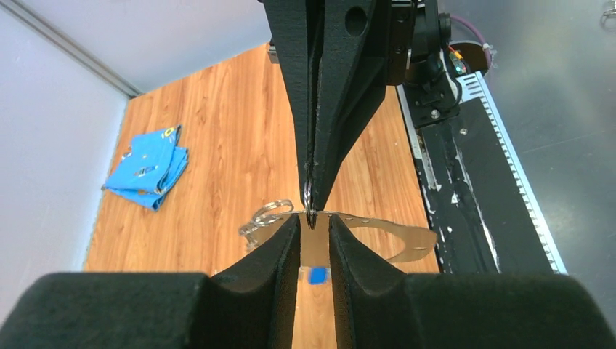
Pixel (x=436, y=194) — depth in centimetres? -> 44.4 centimeters.
Pixel (x=57, y=81) — depth in centimetres? -> 73.6 centimeters.
Pixel (x=580, y=21) — depth in centimetres? -> 46.4 centimeters.
Pixel (x=581, y=161) — depth in centimetres? -> 38.8 centimeters.
Pixel (x=180, y=139) — depth in centimetres? -> 71.8 centimeters.
